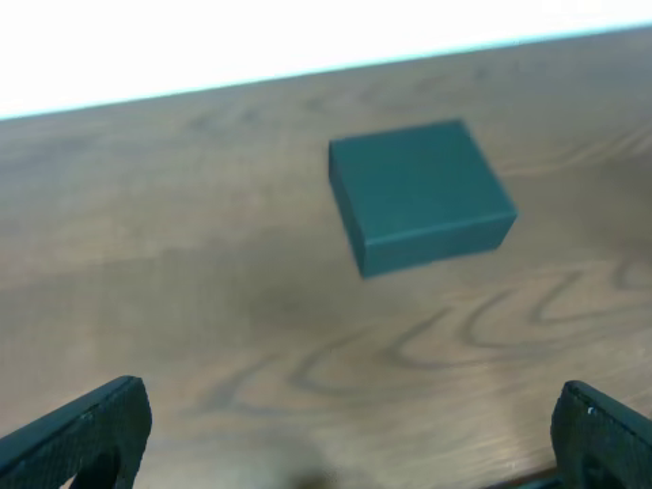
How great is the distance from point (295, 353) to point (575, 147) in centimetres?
58.4

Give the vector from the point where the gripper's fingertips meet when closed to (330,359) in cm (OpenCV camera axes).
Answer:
(0.2, 10.3, 43.1)

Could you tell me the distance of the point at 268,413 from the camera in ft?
1.612

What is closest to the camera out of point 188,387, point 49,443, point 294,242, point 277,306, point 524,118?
point 49,443

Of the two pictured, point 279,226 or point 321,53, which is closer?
point 279,226

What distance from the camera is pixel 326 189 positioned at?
684 mm

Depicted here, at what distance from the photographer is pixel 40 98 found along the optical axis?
2.503 ft

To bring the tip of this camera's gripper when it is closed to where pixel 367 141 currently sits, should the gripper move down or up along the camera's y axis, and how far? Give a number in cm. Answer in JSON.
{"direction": "up", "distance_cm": 17.9}

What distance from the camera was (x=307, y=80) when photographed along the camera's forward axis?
84.5 cm

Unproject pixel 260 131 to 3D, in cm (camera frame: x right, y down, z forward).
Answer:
(-11.2, -19.5, 76.4)

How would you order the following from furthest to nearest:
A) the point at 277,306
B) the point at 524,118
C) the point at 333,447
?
the point at 524,118, the point at 277,306, the point at 333,447

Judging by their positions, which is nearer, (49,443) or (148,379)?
(49,443)

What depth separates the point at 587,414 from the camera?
7.9 cm

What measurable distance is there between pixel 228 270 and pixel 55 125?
454 mm

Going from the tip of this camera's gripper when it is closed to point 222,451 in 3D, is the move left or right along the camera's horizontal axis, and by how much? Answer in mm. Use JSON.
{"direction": "left", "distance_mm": 114}

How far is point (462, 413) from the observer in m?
0.485

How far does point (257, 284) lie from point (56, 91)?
0.509 metres

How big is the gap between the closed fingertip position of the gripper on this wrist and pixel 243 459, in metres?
0.426

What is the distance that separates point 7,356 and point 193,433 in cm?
25.3

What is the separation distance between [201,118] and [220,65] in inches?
4.10

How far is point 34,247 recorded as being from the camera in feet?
2.071

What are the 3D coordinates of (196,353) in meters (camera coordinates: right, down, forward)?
(-0.154, 0.130, 0.534)

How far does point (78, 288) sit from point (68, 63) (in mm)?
390

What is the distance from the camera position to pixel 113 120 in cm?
78.7

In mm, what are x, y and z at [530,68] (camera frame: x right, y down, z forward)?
(411, -353, 861)

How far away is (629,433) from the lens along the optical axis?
0.068 m

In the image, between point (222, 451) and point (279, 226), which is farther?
point (279, 226)
